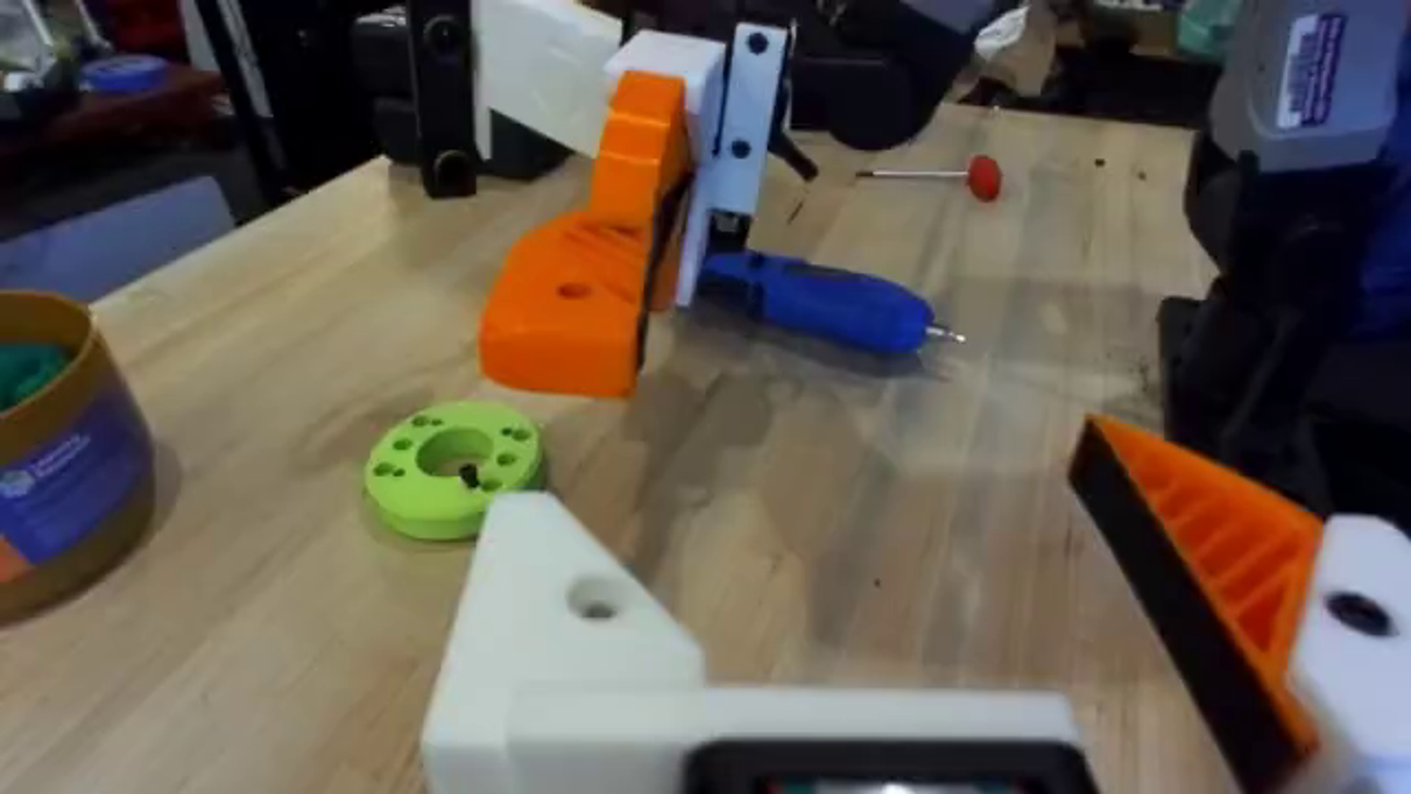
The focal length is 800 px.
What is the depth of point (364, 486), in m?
0.414
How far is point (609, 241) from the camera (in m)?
0.233
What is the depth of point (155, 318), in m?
0.550
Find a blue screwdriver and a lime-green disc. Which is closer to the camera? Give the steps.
Blue screwdriver: at (854, 309), depth ≈ 48.3 cm
Lime-green disc: at (424, 484), depth ≈ 38.5 cm
Compare the depths: 38.5 < 48.3
Closer: lime-green disc
